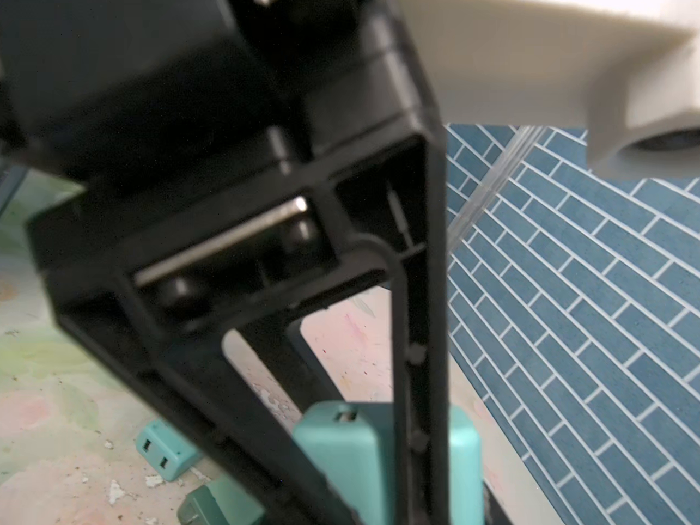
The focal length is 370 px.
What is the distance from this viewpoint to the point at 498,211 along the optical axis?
2.618 ft

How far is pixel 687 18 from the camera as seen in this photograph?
0.221ft

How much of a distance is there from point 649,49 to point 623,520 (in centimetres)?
65.7

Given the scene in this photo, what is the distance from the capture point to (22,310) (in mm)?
328

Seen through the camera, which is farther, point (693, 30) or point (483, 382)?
point (483, 382)

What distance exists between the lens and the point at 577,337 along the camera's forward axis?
0.599 metres

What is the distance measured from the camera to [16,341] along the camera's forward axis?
304 millimetres

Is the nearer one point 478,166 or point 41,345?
point 41,345

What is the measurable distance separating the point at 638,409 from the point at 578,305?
0.568 feet

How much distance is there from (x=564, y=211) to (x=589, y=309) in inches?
7.25

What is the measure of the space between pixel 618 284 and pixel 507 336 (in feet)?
0.676

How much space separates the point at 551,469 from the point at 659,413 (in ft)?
0.607

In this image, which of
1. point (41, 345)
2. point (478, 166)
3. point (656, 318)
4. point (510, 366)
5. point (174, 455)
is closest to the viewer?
point (174, 455)

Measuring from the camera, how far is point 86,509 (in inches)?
9.47

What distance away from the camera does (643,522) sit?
0.466 m

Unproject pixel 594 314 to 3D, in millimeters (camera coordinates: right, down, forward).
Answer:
(413, 83, 589)

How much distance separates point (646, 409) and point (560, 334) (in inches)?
6.33

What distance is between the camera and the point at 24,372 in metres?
0.289

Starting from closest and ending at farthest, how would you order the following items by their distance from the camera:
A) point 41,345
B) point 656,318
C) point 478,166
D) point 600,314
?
point 41,345
point 656,318
point 600,314
point 478,166

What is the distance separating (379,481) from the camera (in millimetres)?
68

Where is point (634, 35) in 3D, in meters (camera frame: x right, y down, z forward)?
(0.054, -0.040, 0.069)

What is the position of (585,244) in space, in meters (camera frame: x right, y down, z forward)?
(0.422, -0.028, 0.632)

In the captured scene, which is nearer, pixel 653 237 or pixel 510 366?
pixel 653 237
